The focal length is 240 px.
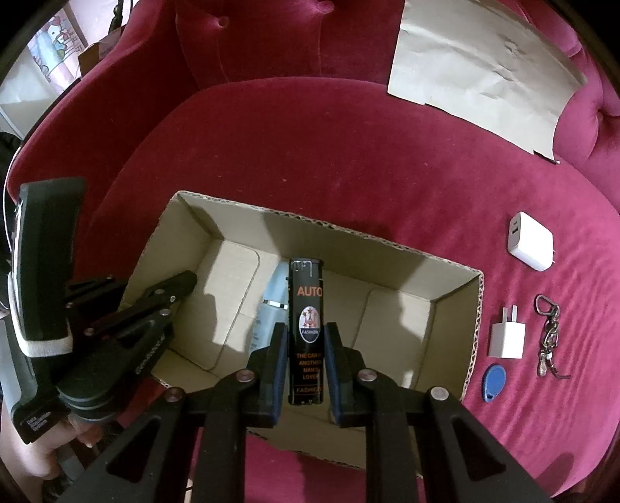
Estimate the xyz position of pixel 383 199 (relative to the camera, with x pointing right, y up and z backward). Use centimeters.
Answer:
(6.9, 6.2, -20.3)

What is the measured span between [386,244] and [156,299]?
145 millimetres

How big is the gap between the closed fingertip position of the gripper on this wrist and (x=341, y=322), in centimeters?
4.9

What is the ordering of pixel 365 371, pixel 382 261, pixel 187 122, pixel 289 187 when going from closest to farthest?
pixel 365 371, pixel 382 261, pixel 289 187, pixel 187 122

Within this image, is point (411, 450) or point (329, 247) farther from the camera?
point (329, 247)

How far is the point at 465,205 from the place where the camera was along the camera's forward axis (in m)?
0.19

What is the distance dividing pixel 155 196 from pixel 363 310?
26.7 cm

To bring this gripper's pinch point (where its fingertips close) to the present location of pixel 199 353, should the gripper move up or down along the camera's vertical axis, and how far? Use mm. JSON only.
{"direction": "down", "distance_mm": 34}

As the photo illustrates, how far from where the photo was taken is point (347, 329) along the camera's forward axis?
170 millimetres

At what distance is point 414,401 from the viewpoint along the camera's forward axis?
6.5 cm

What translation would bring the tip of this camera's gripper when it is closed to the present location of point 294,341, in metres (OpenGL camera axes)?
(-0.007, 0.001, 0.020)

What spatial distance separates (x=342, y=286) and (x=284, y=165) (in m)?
0.14

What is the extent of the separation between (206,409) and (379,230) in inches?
7.08

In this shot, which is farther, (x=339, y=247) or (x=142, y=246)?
(x=142, y=246)

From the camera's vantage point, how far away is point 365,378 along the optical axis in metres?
0.07

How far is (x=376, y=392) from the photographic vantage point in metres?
0.07

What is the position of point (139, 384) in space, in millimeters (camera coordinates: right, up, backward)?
(-86, -60, -89)

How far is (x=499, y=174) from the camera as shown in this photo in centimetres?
19.6

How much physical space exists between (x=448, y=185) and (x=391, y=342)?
16.5 centimetres

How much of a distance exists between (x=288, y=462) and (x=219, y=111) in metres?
0.44

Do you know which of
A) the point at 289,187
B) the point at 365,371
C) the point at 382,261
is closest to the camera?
the point at 365,371

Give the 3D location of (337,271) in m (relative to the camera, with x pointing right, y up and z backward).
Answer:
(0.023, -0.002, -0.179)

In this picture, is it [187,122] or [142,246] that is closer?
[142,246]

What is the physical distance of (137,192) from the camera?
25.1cm

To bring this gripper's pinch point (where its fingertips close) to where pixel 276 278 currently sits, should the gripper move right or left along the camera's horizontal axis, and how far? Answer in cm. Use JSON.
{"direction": "left", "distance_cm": 2.2}

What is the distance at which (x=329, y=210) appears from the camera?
8.09 inches

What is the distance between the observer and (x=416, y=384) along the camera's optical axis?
0.488 feet
